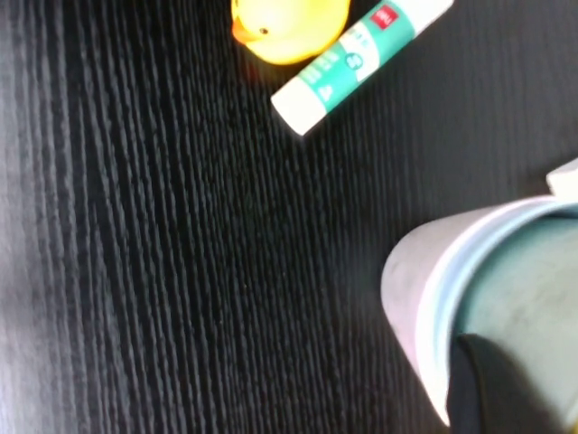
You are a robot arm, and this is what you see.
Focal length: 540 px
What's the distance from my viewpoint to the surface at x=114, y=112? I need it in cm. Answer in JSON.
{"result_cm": 25.2}
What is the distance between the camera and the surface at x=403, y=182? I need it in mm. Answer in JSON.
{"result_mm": 260}
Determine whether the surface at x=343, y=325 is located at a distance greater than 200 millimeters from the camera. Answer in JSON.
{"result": true}
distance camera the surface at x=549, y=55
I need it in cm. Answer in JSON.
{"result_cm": 26.0}
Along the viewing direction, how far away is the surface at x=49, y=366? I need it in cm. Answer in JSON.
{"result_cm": 25.7}
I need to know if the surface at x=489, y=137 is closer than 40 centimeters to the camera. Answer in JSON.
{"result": true}
